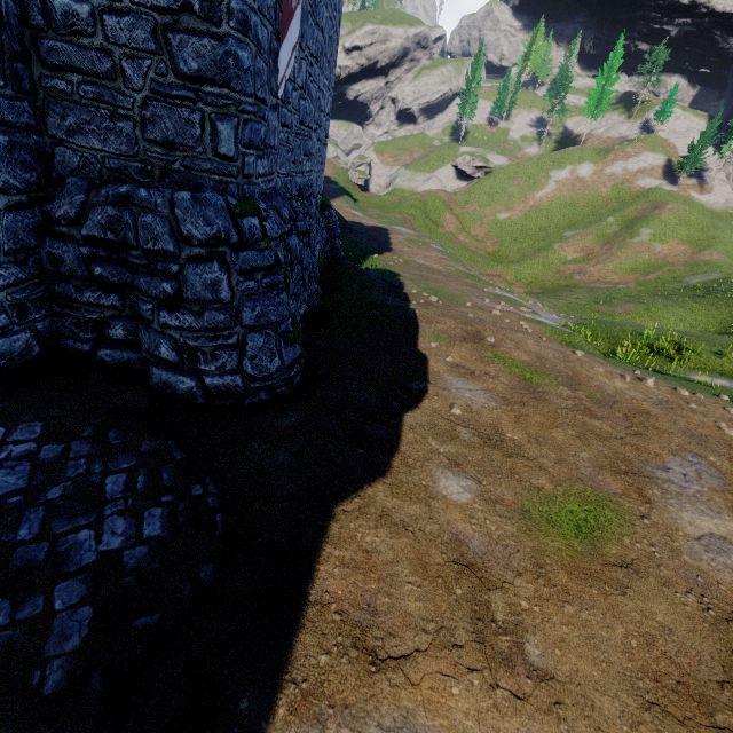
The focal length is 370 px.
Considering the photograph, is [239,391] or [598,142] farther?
[598,142]

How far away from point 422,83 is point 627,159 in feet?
146

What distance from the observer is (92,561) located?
3.31 meters

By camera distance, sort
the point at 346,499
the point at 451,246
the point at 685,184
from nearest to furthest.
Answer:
the point at 346,499 < the point at 451,246 < the point at 685,184

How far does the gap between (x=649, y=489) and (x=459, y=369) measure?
3.80m

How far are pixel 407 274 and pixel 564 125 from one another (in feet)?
283

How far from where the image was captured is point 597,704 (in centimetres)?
306

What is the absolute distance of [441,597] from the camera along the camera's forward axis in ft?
11.7

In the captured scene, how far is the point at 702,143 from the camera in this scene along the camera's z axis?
56.5 meters

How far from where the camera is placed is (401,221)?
165 feet

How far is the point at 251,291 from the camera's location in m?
5.34

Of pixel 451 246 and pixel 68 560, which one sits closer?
pixel 68 560

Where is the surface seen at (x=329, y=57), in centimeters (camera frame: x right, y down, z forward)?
(-109, -905, 1074)

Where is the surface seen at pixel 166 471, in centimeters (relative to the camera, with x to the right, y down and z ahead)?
(-236, 124, 432)

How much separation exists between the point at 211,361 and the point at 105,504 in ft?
7.14

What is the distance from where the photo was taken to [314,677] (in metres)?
2.83

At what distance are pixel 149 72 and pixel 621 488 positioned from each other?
8845mm

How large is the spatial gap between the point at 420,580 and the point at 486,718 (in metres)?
1.10

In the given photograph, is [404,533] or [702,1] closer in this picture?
[404,533]

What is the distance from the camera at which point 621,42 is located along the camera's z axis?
61438 mm

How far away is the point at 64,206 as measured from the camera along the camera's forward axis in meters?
5.25

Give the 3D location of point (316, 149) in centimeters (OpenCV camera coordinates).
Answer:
(-154, -669, 1130)

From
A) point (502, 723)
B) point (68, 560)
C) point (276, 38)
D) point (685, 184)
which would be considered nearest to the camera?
point (502, 723)
